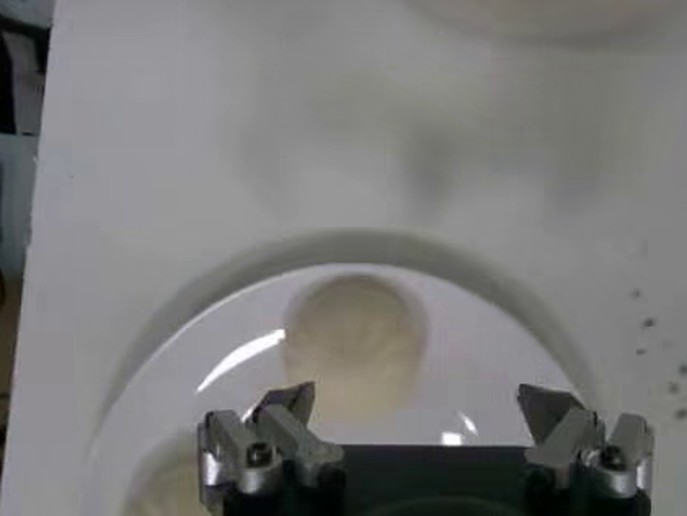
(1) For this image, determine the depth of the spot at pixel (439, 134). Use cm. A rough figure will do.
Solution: Maybe 36 cm.
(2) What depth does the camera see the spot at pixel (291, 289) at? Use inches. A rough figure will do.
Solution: Maybe 13 in.
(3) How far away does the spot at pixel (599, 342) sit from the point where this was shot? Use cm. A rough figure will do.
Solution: Somewhere near 34 cm.
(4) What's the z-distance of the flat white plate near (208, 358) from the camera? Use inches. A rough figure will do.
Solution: The flat white plate near (208, 358) sits about 13 in away.
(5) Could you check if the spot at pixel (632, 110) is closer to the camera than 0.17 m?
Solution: no
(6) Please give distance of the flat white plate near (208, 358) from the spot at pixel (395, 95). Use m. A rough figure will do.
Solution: Approximately 0.21 m.
